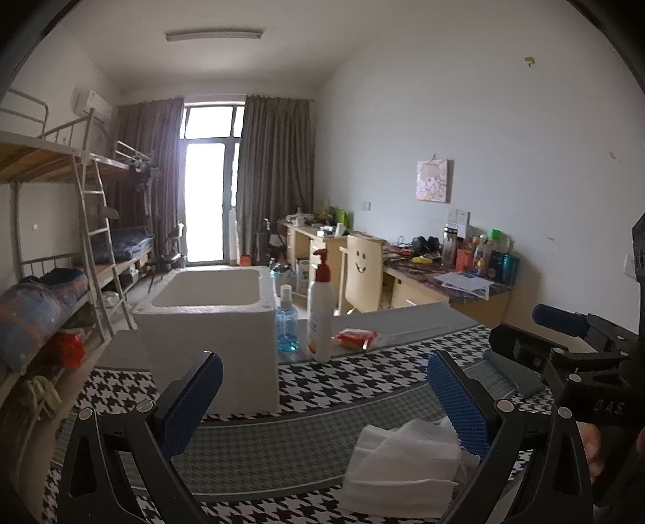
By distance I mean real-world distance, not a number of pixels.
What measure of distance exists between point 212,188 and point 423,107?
10.274 feet

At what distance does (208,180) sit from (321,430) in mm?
3895

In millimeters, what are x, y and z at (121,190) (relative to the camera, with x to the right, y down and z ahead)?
(-3056, -1376, 2623)

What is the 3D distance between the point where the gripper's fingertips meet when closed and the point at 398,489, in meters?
0.185

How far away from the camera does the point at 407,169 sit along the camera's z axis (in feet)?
5.679

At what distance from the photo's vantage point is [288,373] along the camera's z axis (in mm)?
396

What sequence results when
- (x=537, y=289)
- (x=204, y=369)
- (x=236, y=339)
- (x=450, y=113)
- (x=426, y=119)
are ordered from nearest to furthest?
1. (x=204, y=369)
2. (x=236, y=339)
3. (x=537, y=289)
4. (x=450, y=113)
5. (x=426, y=119)

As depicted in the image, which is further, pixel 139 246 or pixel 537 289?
pixel 139 246

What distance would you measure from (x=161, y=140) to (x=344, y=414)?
13.326 feet

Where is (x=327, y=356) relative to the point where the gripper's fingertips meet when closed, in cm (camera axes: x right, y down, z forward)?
(0.6, 9.9, 30.0)

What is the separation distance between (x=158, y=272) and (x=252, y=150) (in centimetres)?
223.4

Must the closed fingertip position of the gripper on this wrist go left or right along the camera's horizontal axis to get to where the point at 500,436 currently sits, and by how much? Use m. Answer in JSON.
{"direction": "right", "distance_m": 0.051}

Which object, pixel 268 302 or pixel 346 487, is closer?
pixel 346 487

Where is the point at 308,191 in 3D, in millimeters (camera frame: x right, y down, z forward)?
(-246, -1419, 3743)

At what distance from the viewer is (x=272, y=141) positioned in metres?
3.321

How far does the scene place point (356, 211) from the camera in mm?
2533

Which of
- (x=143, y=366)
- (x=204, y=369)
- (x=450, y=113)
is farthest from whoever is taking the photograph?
(x=450, y=113)

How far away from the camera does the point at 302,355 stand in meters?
0.451

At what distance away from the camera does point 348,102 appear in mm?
2452

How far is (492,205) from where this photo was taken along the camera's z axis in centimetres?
109.7

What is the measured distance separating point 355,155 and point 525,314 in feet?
7.362

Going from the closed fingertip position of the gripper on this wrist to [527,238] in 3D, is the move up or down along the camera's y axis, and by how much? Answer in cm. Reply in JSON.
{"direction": "up", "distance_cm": 25.1}

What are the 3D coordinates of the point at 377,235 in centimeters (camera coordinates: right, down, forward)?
(49.1, -42.0, 220.8)

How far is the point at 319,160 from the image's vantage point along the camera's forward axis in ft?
11.305

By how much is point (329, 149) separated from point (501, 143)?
2.536 meters

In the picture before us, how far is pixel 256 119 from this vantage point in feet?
10.219
